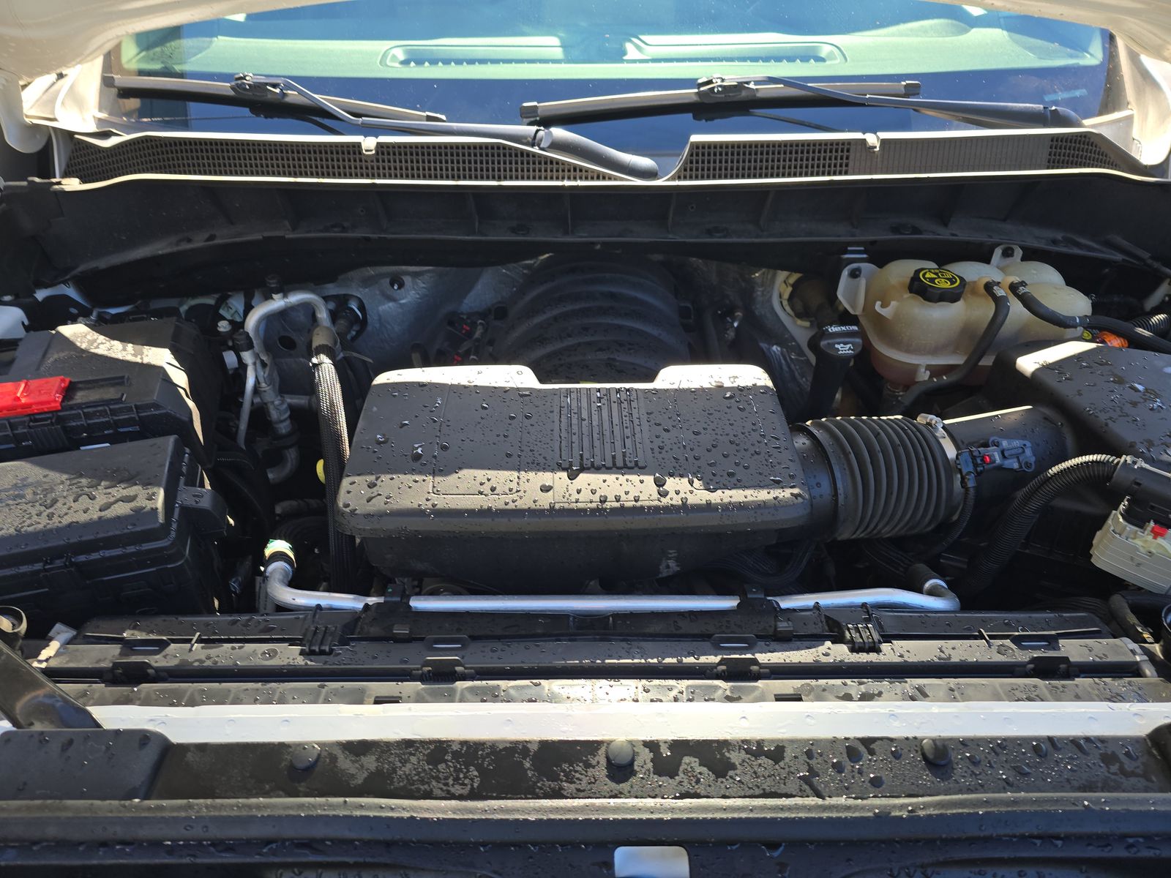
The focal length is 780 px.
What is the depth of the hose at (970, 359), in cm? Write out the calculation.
Edges: (998, 282), (898, 414)
True size ≈ 19.2 cm
Size in the image = √((998 − 898)² + (414 − 282)²) = 166 px
Distance from the camera = focal length × true size ÷ size in the image = 780 × 19.2 ÷ 166 = 90.2 cm
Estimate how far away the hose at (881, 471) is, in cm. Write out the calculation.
Edges: (801, 426), (957, 512)
True size ≈ 18.6 cm
Size in the image = √((957 − 801)² + (512 − 426)²) = 178 px
Distance from the camera = focal length × true size ÷ size in the image = 780 × 18.6 ÷ 178 = 81.5 cm
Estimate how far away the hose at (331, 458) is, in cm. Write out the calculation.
Edges: (323, 325), (346, 591)
True size ≈ 30.0 cm
Size in the image = √((346 − 323)² + (591 − 325)²) = 267 px
Distance from the camera = focal length × true size ÷ size in the image = 780 × 30.0 ÷ 267 = 87.6 cm
